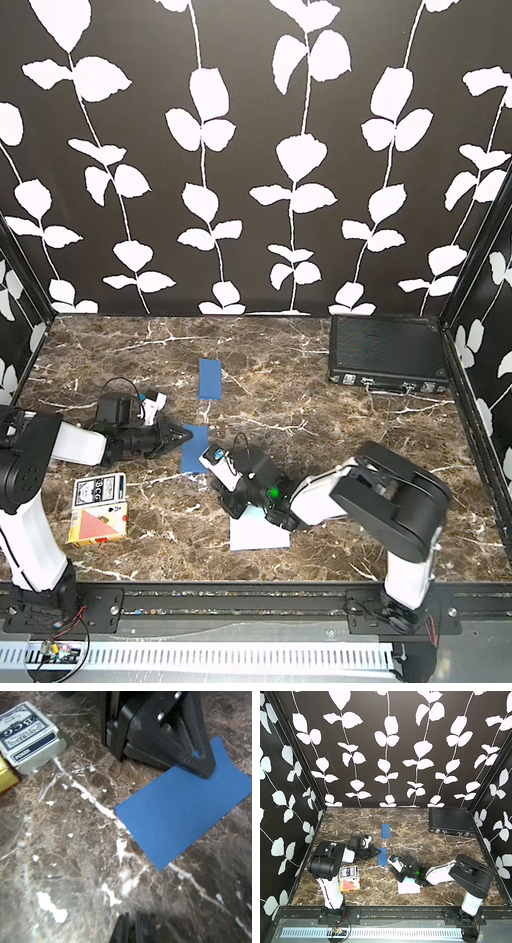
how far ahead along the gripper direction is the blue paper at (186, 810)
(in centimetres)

6.4 cm

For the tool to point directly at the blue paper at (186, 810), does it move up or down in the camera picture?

Up

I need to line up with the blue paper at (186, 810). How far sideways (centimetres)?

Right by 4.7 cm

